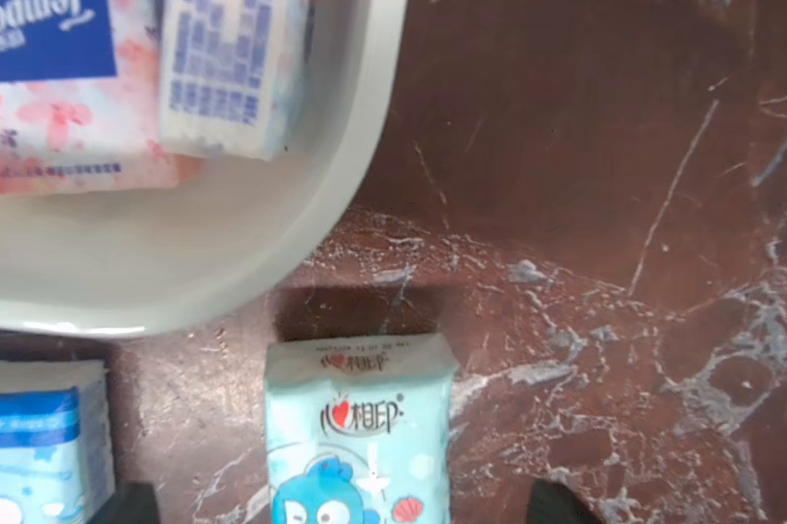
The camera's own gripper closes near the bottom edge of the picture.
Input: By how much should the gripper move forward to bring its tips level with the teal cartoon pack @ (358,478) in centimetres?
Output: 3.4 cm
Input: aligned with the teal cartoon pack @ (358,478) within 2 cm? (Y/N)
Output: N
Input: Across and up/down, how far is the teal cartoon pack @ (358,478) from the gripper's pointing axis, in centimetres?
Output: 0.4 cm right / 3.5 cm down
